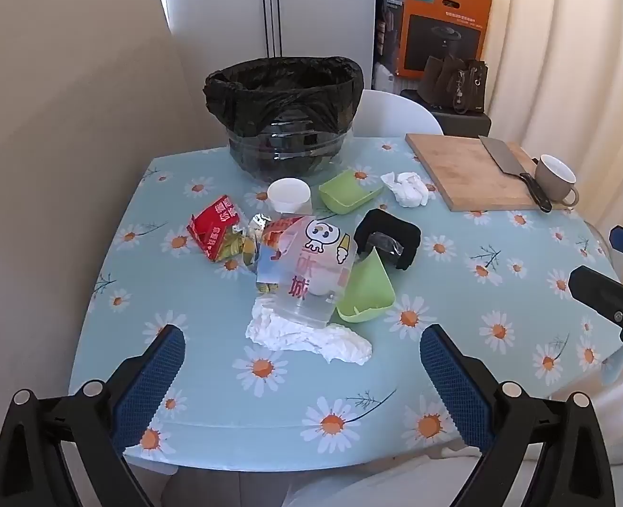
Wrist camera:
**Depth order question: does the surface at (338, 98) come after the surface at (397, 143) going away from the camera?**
no

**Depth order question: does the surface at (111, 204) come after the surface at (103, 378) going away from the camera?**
yes

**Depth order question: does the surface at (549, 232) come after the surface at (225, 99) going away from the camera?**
yes

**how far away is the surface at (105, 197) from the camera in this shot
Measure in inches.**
17.4 inches

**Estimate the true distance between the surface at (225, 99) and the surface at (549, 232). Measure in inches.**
24.7 inches

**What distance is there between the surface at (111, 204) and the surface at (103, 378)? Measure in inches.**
13.4 inches

